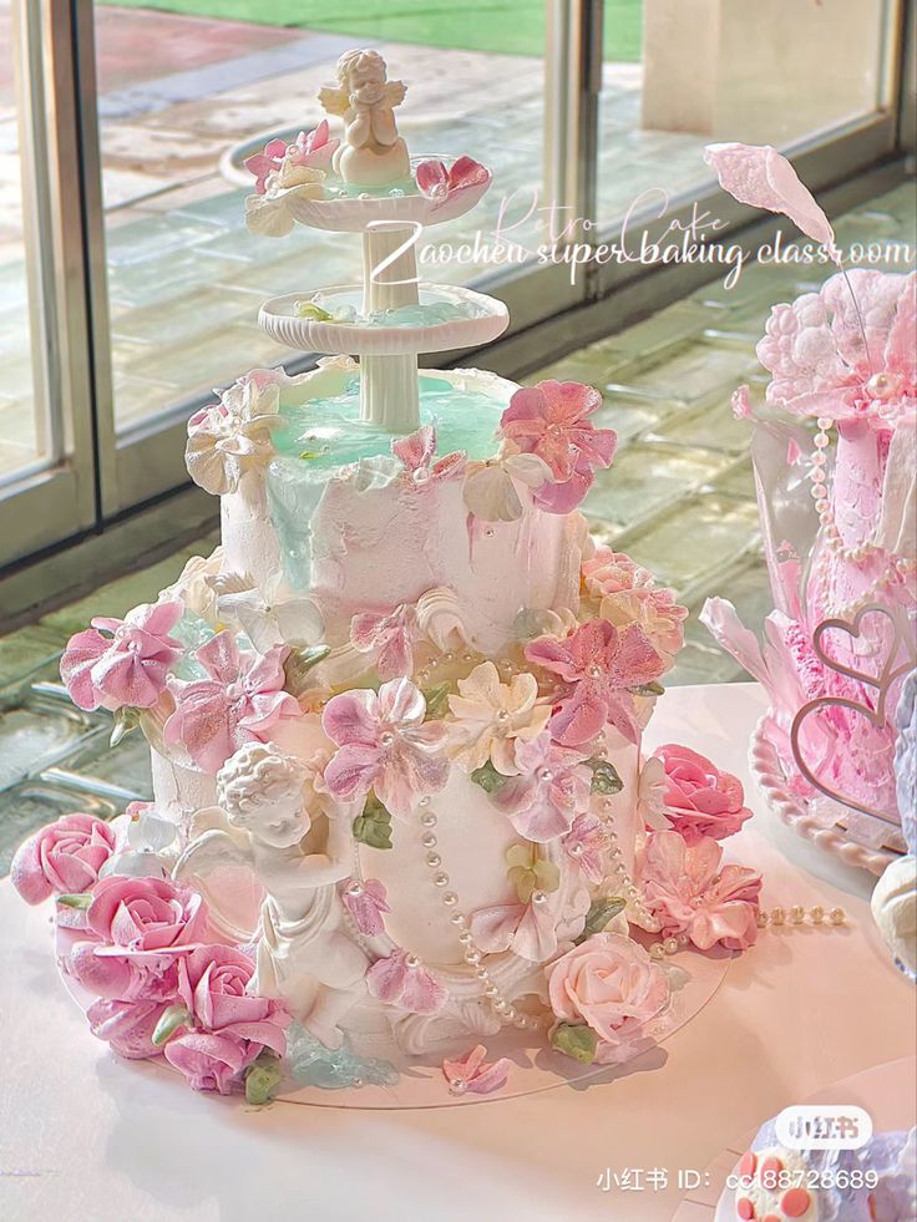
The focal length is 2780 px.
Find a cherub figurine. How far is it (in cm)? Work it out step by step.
Location: (285, 882)
Opposite edges: (238, 750), (338, 1046)
Span in the image = sqrt((338 - 238)^2 + (1046 - 750)^2) = 312 px
Real span ≈ 12.8 cm
Distance = focal length * real span / span in the image = 2780 * 12.8 / 312 = 114.1 cm
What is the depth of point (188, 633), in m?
1.21
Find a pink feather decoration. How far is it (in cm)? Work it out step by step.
Location: (770, 187)
Opposite edges: (708, 145), (840, 255)
Span in the image = sqrt((840 - 708)^2 + (255 - 145)^2) = 172 px
Real span ≈ 7.3 cm
Distance = focal length * real span / span in the image = 2780 * 7.3 / 172 = 118.0 cm
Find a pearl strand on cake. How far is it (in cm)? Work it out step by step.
Location: (464, 929)
Opposite edges: (419, 802), (521, 1029)
Span in the image = sqrt((521 - 419)^2 + (1029 - 802)^2) = 249 px
Real span ≈ 10.4 cm
Distance = focal length * real span / span in the image = 2780 * 10.4 / 249 = 116.1 cm
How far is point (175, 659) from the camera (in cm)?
119.2
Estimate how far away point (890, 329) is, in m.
1.24
